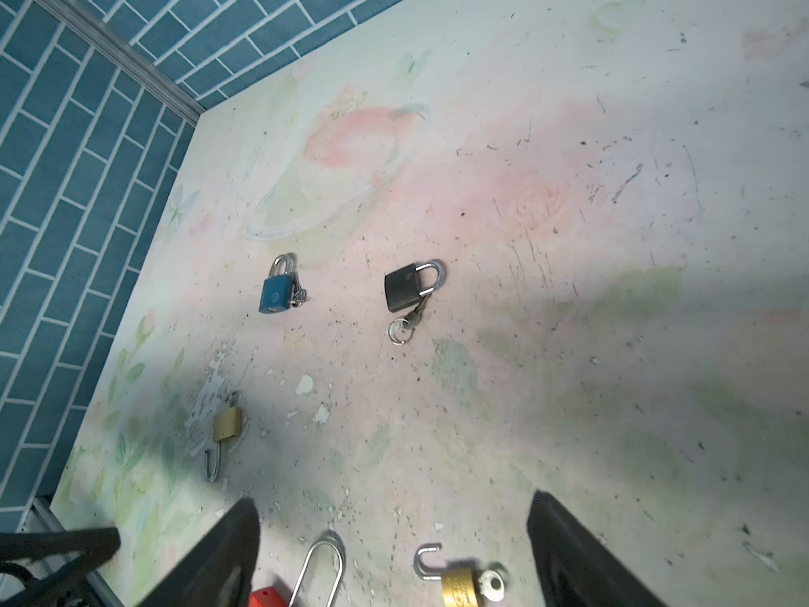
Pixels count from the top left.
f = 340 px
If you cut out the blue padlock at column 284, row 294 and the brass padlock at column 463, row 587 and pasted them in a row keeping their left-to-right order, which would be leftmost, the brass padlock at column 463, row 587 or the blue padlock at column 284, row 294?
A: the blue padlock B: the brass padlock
A
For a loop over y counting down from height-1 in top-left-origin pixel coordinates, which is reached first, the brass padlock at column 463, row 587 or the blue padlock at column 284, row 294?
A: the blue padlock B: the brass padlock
B
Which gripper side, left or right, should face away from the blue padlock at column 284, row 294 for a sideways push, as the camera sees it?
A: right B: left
A
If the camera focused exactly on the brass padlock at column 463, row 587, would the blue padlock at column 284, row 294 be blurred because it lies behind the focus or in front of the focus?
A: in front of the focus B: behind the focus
B
